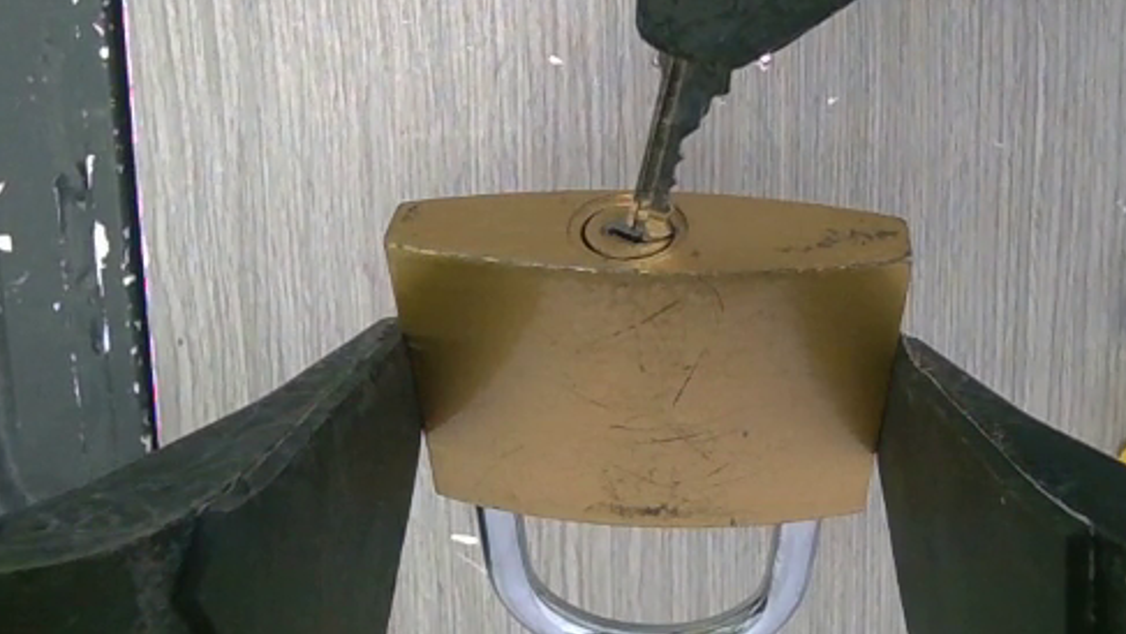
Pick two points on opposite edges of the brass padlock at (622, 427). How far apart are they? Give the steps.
Real span ≈ 6.4 cm
Edges: (427, 424), (875, 433)
Span in the image = sqrt((875 - 427)^2 + (433 - 424)^2) = 448 px
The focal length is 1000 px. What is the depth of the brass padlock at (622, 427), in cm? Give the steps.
Distance from the camera = focal length * real span / span in the image = 1000 * 6.4 / 448 = 14.3 cm
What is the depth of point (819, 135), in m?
0.317
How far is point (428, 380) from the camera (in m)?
0.140
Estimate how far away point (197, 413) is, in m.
0.318
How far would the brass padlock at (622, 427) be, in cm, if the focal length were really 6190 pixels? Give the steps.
Distance from the camera = focal length * real span / span in the image = 6190 * 6.4 / 448 = 88.4 cm
